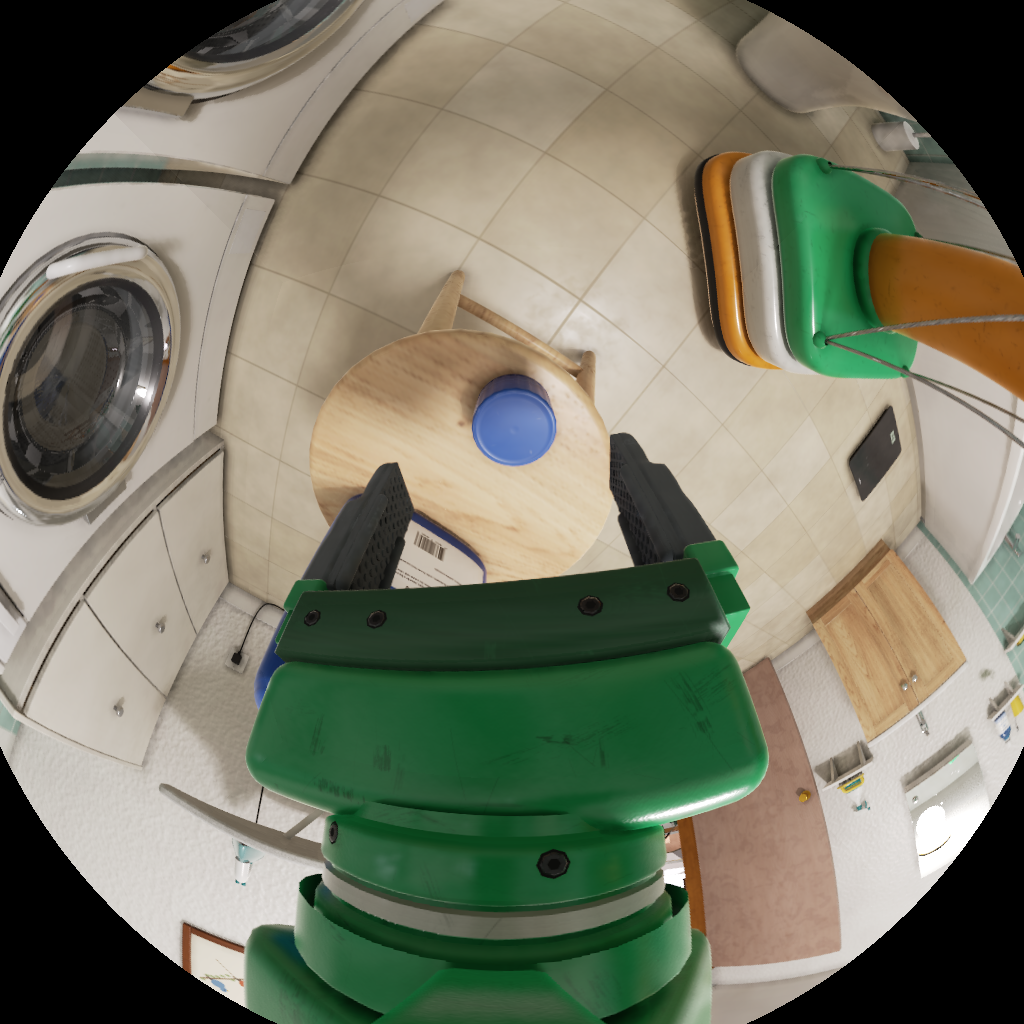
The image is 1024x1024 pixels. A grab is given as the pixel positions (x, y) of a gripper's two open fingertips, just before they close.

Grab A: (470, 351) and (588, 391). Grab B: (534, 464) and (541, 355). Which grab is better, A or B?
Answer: B

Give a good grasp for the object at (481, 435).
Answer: [[462, 413], [566, 412]]

